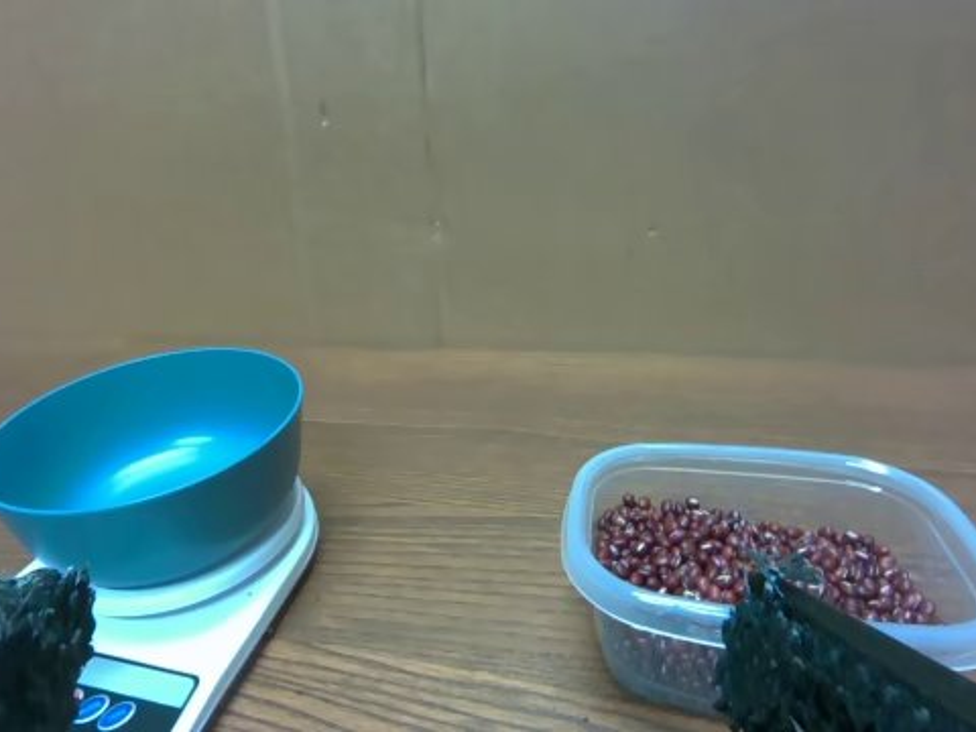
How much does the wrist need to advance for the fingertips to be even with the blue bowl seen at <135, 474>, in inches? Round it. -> 11in
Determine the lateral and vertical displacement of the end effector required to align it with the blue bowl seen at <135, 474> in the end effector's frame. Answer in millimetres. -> 177mm left; 162mm down
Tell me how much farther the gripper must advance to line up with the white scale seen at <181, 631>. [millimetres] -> 161mm
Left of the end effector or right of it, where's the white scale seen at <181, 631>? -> left
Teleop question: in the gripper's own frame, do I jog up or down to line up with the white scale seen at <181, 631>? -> down
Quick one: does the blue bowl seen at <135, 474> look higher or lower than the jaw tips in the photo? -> higher
